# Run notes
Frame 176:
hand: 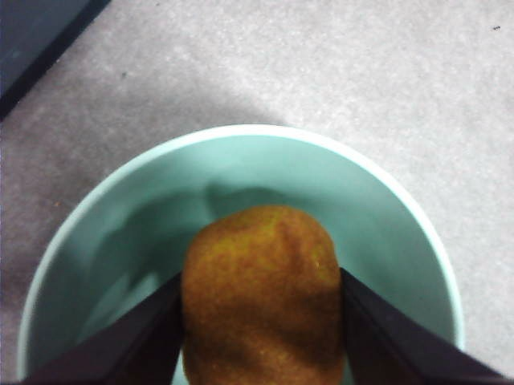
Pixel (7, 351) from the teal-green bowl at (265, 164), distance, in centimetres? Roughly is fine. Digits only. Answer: 13
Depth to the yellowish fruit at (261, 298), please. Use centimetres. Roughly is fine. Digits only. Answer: 10
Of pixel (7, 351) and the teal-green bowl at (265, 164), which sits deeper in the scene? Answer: pixel (7, 351)
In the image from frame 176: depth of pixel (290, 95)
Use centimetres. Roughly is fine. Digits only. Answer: 16
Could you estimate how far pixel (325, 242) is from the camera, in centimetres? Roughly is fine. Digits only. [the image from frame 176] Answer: 11
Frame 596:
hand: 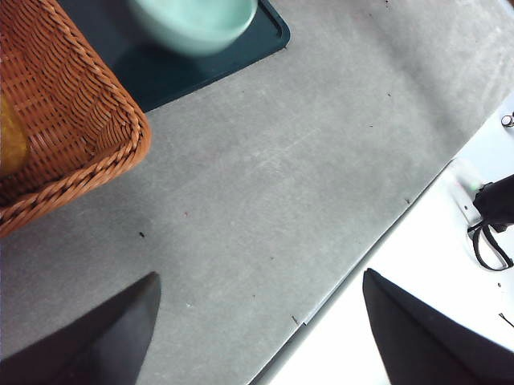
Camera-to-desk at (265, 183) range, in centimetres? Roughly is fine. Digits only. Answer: 38
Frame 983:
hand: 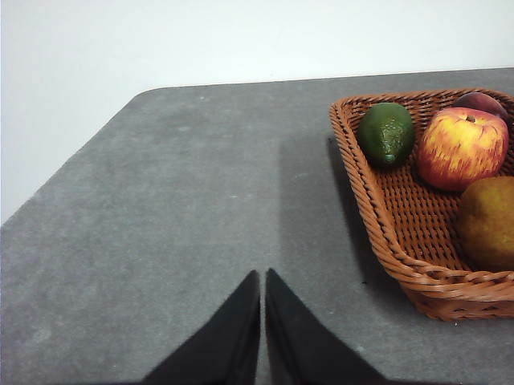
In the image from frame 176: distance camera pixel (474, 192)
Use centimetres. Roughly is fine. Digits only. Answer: 17
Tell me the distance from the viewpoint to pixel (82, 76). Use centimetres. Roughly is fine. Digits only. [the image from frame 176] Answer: 15
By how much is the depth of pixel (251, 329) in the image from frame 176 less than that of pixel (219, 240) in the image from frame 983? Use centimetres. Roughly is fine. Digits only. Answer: 22
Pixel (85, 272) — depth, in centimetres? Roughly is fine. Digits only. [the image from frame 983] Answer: 30
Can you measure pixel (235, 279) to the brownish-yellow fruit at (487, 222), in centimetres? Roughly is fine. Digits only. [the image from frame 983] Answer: 18
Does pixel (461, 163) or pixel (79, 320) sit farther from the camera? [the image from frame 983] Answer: pixel (461, 163)
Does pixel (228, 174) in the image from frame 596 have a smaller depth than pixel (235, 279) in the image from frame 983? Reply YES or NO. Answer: NO
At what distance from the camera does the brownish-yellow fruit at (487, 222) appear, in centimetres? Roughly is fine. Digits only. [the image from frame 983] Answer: 24
